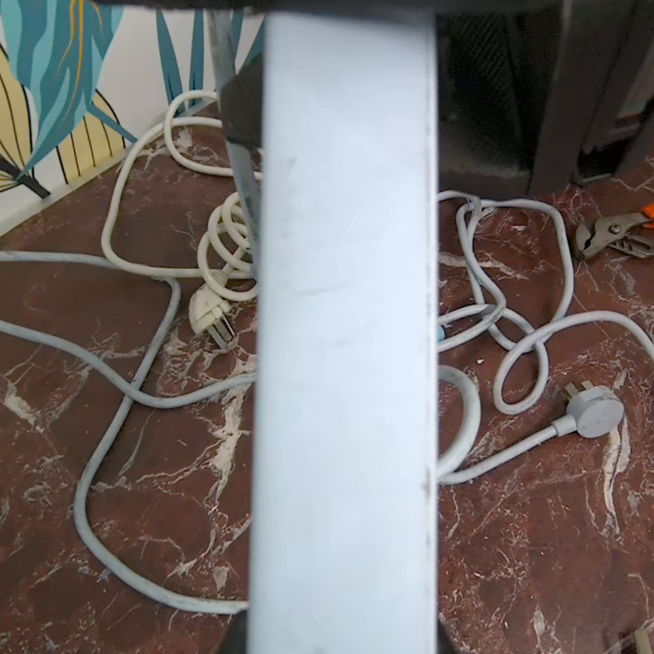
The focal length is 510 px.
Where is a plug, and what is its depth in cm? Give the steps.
Position in the image: (208, 310)
Edge pixels: (190, 299), (235, 336)
Span in pixels = sqrt((235 - 190)**2 + (336 - 299)**2) = 58 px
Physical span ~ 4.7 cm
Depth = focal length * physical span / span in pixels = 510 * 4.7 / 58 = 41.3 cm
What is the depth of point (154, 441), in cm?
37.7
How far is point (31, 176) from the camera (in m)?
0.506
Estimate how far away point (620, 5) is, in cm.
6.5
